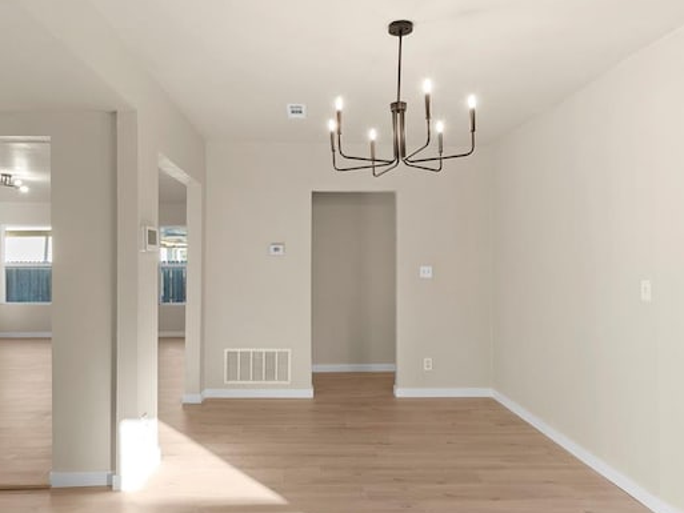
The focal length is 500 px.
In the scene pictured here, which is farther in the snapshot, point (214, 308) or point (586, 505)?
point (214, 308)

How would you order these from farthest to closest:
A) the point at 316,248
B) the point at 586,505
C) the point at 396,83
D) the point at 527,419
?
1. the point at 316,248
2. the point at 527,419
3. the point at 396,83
4. the point at 586,505

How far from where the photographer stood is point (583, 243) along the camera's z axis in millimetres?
3451

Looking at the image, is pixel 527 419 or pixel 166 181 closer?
pixel 527 419

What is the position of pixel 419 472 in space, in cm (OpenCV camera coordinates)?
(48, 136, 317)

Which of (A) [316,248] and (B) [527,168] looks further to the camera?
(A) [316,248]

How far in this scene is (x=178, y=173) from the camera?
160 inches

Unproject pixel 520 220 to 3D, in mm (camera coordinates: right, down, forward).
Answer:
(1548, -312, 4424)

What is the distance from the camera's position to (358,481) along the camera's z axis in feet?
9.90

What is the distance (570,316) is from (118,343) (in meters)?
3.03

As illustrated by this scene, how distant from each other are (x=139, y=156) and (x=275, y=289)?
2276 millimetres

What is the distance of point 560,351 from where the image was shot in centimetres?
374

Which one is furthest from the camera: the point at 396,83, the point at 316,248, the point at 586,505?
the point at 316,248

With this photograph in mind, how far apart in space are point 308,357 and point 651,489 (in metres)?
2.98

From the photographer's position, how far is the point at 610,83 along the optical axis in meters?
3.15

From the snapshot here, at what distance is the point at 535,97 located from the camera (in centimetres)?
364

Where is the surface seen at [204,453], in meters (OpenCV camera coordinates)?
(-0.96, 1.38, 3.44)

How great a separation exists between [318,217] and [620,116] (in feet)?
12.5

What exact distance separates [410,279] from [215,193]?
212 cm

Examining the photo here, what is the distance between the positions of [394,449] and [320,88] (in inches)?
101

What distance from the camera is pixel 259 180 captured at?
4.94 meters

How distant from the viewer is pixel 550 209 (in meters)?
3.90

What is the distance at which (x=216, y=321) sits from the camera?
4865 mm
